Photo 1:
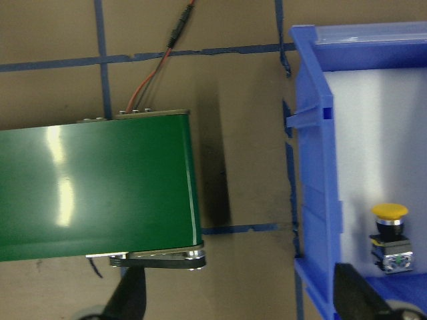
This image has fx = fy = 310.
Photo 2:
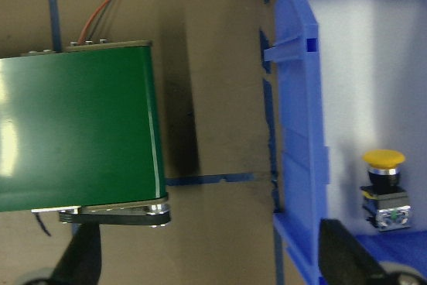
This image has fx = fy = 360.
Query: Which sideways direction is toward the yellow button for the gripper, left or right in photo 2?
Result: right
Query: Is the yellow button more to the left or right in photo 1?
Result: right
